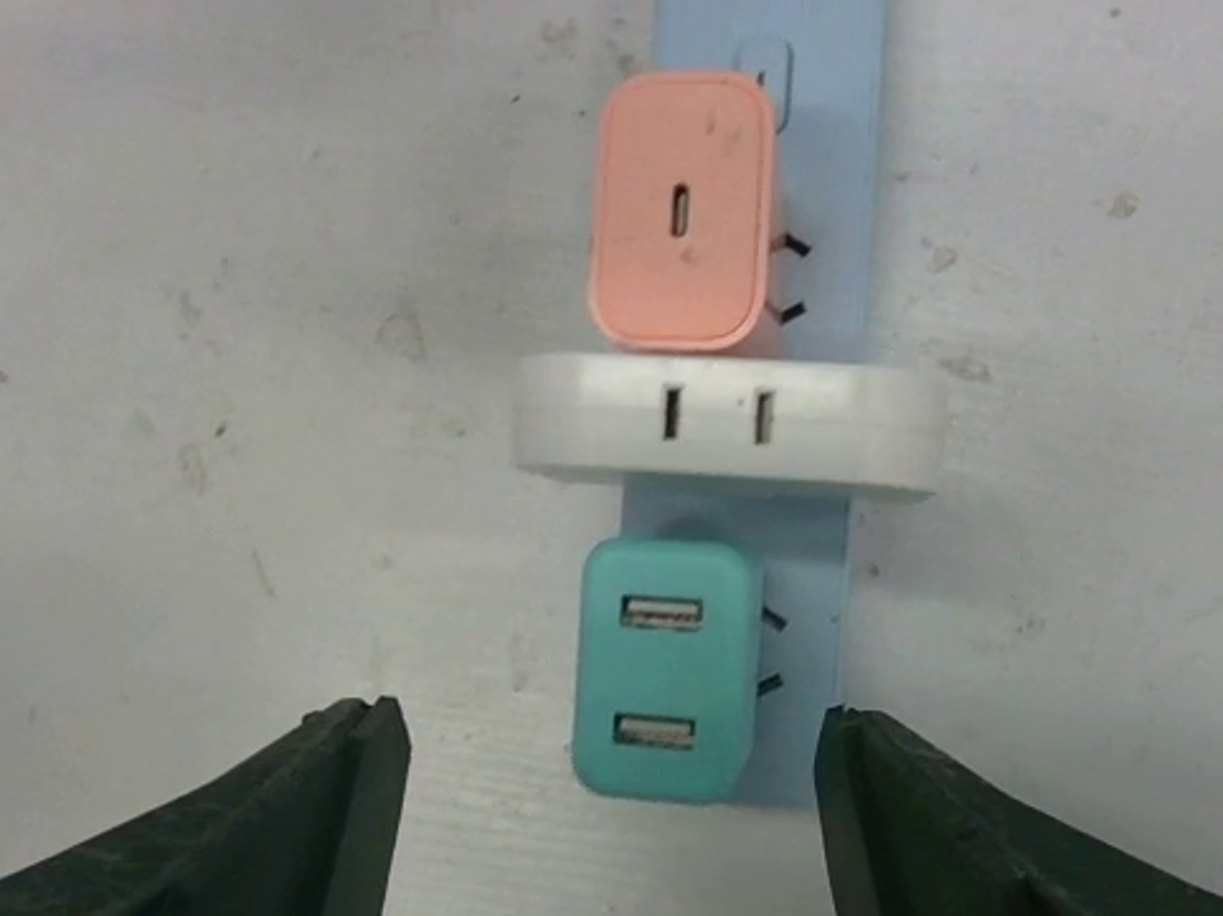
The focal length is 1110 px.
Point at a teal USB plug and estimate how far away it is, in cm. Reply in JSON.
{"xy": [666, 666], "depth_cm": 16.7}
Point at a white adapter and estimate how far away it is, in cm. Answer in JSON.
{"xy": [732, 422], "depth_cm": 15.2}
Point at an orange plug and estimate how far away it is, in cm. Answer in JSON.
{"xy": [683, 211], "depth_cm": 17.0}
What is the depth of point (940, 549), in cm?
23.0
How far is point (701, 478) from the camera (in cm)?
16.0
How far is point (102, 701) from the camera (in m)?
0.263
